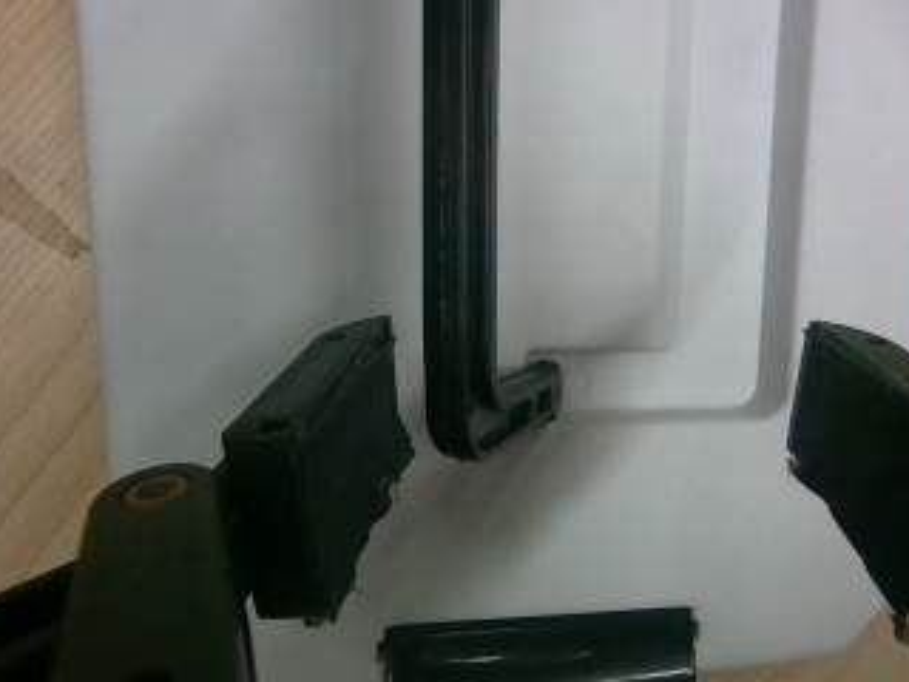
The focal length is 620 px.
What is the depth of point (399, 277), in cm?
12.8
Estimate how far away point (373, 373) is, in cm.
8.6
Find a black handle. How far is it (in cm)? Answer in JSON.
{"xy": [461, 242], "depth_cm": 8.1}
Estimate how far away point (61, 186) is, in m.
0.134
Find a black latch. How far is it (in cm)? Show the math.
Position in the image: (535, 646)
Opposite edges: (382, 645), (694, 645)
Apparent span = 694 − 382 = 312 px
Physical span ≈ 6.9 cm
Distance from the camera = focal length × physical span ÷ apparent span = 620 × 6.9 ÷ 312 = 13.7 cm
